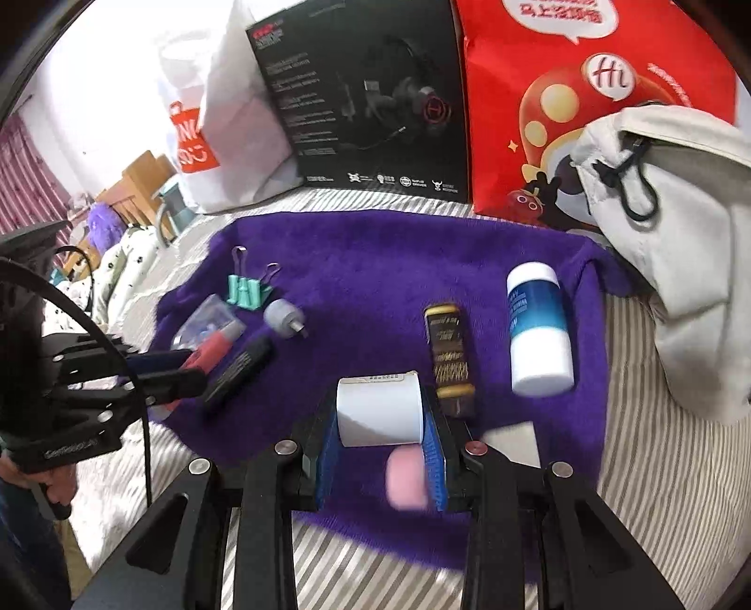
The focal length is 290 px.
[request] How wide should I open the fingers to get around the white cylinder (centimeters)? Return JSON.
[reply] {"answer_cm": 3.1}
[request] Could you work out the distance between the white cylinder at (379, 411) and the brown-and-gold tube at (448, 357) (centimeters)? Return JSON.
[reply] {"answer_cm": 7.7}
[request] How far is the blue-and-white bottle from me, looking through this camera (centimeters)? Return JSON.
[reply] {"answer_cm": 13.5}
